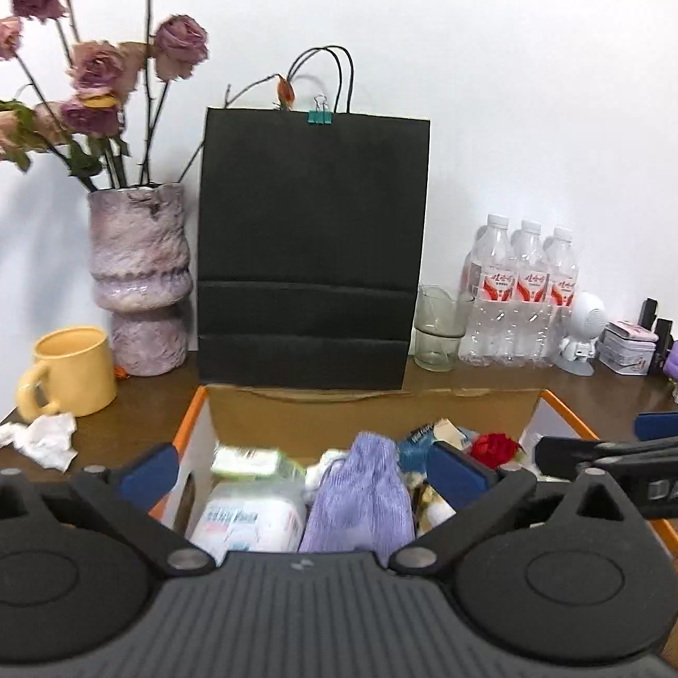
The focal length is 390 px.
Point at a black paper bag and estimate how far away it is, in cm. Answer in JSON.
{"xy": [313, 250], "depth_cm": 42.5}
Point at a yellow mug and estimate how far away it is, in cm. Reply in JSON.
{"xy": [70, 370], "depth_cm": 36.5}
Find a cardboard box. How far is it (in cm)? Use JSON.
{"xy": [372, 411], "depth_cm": 33.7}
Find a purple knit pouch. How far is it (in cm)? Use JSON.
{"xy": [360, 495], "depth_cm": 25.4}
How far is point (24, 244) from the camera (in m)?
0.51
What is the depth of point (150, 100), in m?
0.32
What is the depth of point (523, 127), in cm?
45.5
